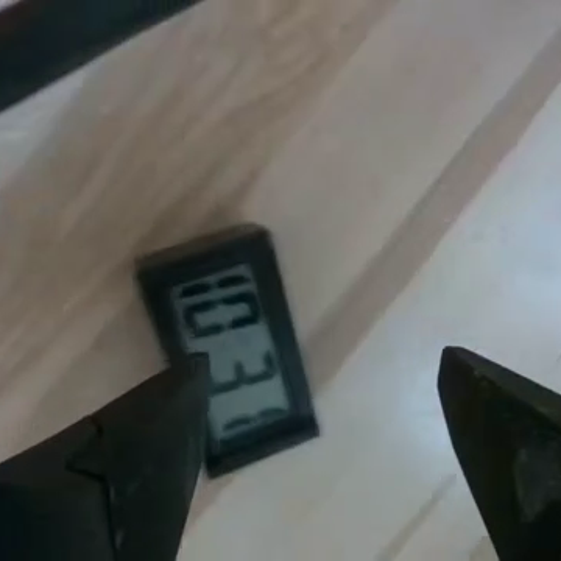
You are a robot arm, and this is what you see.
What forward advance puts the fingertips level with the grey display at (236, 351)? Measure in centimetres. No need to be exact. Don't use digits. two centimetres
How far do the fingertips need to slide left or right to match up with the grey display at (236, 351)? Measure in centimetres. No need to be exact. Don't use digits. left two centimetres
